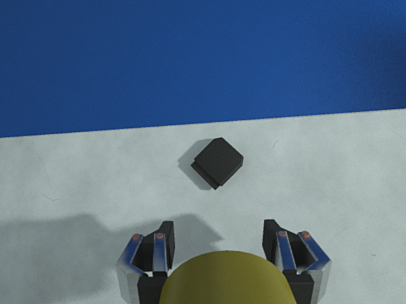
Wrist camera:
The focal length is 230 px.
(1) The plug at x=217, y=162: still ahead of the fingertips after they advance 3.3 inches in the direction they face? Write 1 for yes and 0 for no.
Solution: 0
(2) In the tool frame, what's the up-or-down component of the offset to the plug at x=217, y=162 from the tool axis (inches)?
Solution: up by 1.5 inches
